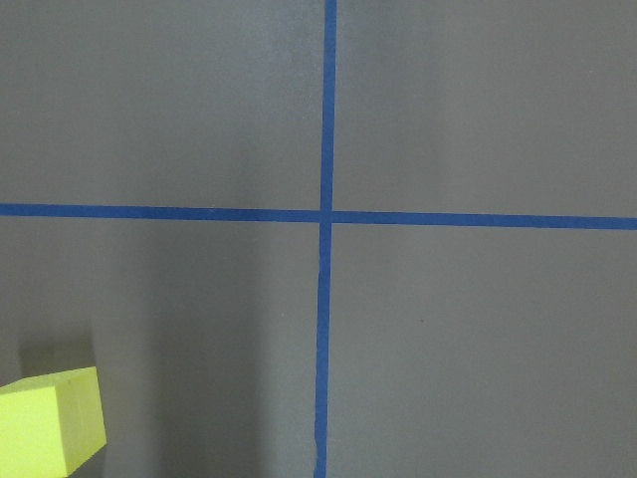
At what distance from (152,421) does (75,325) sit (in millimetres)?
101

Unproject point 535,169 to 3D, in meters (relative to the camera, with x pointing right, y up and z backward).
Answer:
(0.183, 0.057, -0.387)

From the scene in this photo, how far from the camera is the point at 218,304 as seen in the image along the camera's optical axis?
0.38m

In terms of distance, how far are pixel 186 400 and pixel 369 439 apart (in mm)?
153

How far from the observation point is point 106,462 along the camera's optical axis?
0.37m

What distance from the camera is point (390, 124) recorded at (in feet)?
1.26

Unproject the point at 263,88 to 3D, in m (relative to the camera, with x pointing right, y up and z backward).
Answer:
(-0.046, 0.125, -0.385)

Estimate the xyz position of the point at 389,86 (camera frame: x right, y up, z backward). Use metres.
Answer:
(0.060, 0.127, -0.387)

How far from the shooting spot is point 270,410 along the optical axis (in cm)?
37.6

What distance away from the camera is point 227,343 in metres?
0.38

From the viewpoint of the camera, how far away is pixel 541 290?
0.38 meters

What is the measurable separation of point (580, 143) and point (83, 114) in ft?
1.37

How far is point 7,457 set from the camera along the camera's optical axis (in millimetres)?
307

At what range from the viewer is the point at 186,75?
1.260 ft

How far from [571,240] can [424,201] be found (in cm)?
12.9

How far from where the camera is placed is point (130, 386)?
375 mm

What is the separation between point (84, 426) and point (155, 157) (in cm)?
21.5

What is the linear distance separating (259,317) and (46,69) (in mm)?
273
